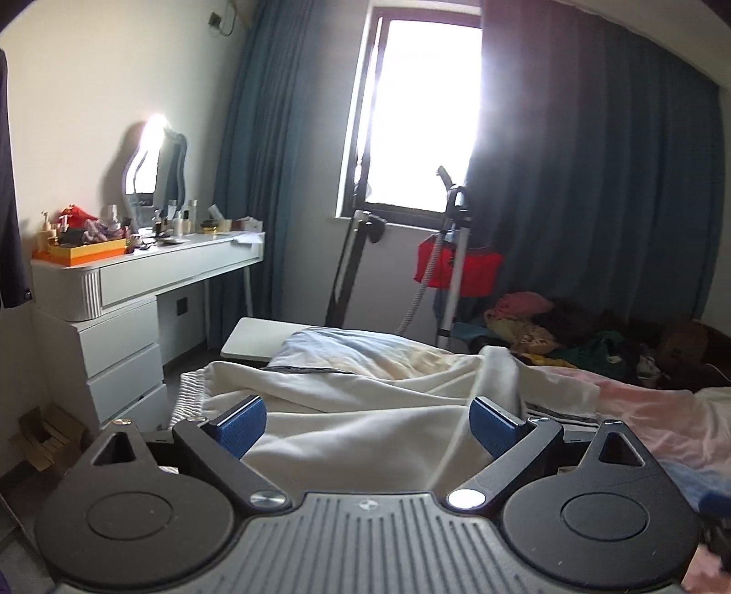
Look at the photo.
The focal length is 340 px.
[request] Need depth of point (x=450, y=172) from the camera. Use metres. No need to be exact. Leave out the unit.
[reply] 1.73
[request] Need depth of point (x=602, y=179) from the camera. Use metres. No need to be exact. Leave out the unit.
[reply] 1.44
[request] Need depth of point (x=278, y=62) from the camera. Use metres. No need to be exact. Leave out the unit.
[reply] 1.61
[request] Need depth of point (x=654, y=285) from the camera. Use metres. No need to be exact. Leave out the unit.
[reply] 1.54
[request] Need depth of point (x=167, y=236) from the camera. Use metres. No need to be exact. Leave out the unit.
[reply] 1.28
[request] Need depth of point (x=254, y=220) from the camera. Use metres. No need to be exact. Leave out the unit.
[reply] 1.75
